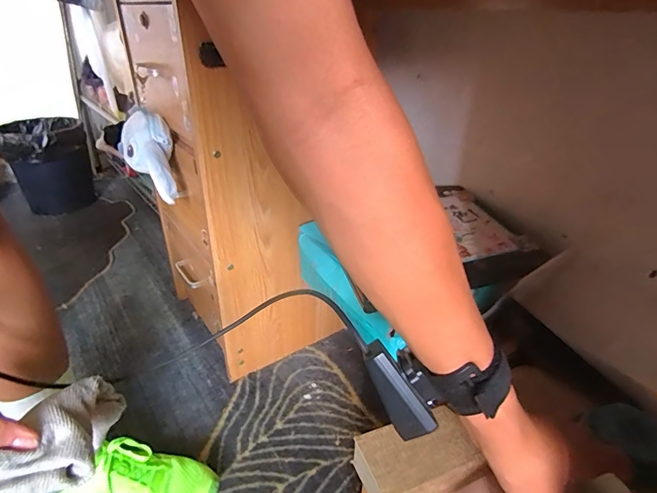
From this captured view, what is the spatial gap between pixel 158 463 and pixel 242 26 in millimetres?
627

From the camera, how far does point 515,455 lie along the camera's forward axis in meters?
0.263

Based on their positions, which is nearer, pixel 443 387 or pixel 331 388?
pixel 443 387

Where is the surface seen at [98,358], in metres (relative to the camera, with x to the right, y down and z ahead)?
(-0.481, 0.235, 0.834)

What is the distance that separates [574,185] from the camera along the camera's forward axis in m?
0.641

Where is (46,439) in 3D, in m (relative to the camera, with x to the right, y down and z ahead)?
(-0.187, 0.128, 0.264)

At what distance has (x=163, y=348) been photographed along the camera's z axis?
34.01 inches

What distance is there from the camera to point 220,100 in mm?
538

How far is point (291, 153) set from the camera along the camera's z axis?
0.657 ft

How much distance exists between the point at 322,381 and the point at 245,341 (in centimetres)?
17.1

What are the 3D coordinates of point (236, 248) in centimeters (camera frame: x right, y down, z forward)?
(-15.2, 0.3, 65.7)

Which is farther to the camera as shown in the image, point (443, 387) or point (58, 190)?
point (58, 190)

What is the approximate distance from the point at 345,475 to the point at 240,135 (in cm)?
54.4

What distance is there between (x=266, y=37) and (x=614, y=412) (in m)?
0.479

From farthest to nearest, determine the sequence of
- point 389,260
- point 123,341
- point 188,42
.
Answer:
1. point 123,341
2. point 188,42
3. point 389,260

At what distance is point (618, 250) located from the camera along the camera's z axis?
0.607 metres

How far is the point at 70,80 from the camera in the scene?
1.523 m

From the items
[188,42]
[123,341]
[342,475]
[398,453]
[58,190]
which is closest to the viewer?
[398,453]

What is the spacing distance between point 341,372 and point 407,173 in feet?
2.204

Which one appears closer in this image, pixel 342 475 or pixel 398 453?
pixel 398 453

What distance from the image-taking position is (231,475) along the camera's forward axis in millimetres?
624

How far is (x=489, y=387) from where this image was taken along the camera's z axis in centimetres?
24.3
